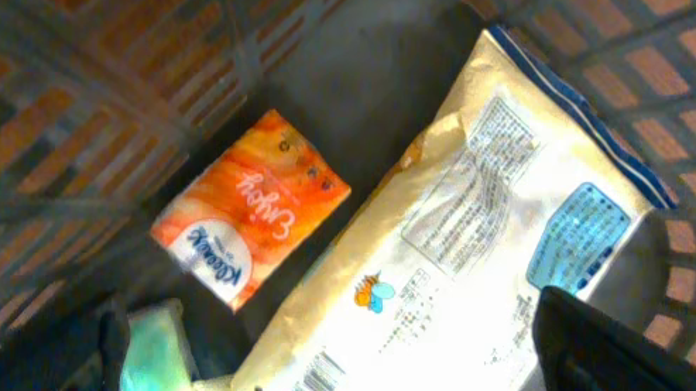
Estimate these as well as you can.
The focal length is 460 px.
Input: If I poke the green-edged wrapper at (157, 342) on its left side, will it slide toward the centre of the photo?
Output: Yes
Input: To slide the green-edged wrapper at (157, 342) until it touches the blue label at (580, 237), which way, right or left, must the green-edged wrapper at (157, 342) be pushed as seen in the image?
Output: Right
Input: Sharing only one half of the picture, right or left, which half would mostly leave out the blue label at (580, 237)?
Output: Left
